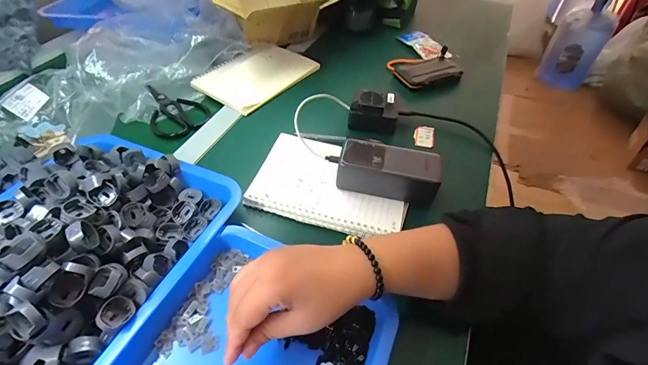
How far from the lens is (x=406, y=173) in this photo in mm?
431

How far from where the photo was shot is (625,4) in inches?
68.92

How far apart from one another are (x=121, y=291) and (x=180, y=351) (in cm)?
7.8

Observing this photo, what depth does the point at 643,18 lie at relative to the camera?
1.675 m

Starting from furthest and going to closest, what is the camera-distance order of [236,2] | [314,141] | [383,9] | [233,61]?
[383,9], [233,61], [236,2], [314,141]

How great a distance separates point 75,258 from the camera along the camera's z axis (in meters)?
0.319

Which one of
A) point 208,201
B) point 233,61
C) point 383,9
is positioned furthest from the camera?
point 383,9

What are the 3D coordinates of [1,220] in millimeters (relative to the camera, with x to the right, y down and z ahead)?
(-334, 39, 360)

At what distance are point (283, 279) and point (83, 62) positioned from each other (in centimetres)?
52.7

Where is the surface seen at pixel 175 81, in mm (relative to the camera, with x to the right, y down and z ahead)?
(-266, -182, 626)

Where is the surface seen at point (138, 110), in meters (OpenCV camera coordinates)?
(-0.293, -0.113, 0.551)

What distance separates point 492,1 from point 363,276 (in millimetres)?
928

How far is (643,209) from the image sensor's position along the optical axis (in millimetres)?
1329

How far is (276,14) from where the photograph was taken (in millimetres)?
577

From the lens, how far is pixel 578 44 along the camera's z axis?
66.52 inches

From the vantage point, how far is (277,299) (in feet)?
0.880

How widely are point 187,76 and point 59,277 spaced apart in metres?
0.426

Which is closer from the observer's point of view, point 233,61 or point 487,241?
point 487,241

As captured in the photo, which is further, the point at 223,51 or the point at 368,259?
the point at 223,51

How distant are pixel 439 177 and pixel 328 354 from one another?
23.9 cm

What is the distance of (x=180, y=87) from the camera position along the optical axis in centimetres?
62.0

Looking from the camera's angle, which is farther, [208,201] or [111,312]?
[208,201]

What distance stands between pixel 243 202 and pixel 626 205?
61.57 inches
